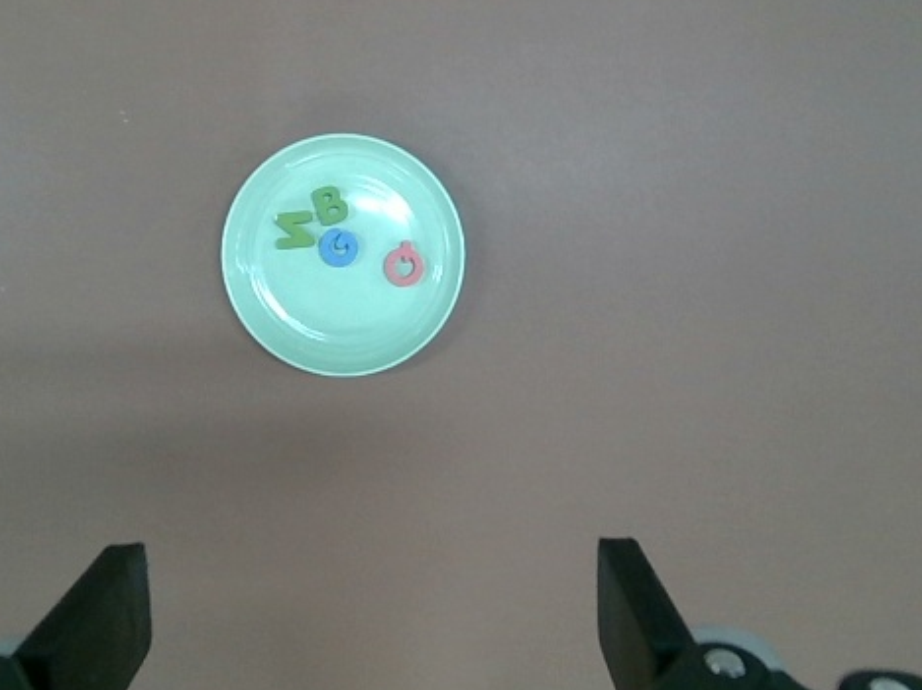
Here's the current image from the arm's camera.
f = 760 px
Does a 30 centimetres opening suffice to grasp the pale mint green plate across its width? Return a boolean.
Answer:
true
